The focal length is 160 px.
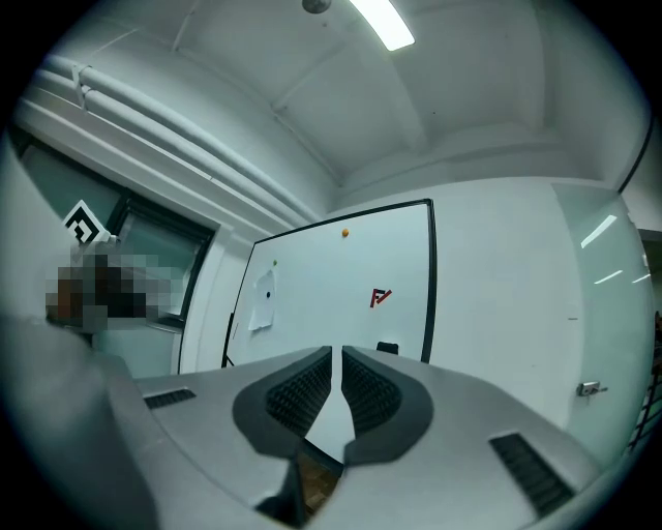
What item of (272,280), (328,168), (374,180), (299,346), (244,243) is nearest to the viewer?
(299,346)

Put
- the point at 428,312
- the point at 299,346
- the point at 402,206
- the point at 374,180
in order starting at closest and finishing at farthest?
the point at 428,312 → the point at 402,206 → the point at 299,346 → the point at 374,180

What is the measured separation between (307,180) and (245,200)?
892 millimetres

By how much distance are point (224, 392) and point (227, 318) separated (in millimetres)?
1464

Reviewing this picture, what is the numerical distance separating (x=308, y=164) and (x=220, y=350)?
7.412 feet

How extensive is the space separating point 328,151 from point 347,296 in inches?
86.26

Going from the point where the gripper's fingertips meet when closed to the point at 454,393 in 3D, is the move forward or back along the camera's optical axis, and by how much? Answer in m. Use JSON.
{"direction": "back", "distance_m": 0.067}

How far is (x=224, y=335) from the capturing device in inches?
43.91

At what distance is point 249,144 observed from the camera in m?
1.172

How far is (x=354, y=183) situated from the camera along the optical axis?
6.731 feet

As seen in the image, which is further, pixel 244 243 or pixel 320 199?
pixel 320 199

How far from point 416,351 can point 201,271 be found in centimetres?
152.0

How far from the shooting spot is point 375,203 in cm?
158.0

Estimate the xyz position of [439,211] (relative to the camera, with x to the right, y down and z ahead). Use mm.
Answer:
(875, -465, 1116)

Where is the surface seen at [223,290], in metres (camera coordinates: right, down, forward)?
(-0.930, 0.193, 1.156)

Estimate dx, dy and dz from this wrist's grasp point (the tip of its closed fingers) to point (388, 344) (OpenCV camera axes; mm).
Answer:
(148, 146, 263)

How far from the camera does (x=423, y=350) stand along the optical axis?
1.058 feet

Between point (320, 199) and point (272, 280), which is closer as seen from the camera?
point (272, 280)

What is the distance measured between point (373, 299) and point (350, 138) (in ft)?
6.935

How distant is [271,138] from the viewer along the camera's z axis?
1.349 meters

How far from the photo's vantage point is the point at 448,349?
770 mm

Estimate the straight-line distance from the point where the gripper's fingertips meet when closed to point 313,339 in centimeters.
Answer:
47.0

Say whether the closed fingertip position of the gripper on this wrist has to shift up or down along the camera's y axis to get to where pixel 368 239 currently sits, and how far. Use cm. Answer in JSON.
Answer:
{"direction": "up", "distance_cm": 15.1}

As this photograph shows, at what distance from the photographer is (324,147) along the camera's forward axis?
1816 mm

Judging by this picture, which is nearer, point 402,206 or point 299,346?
point 402,206

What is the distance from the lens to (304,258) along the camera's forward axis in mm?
713

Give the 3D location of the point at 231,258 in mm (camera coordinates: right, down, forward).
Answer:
(-900, -82, 1224)
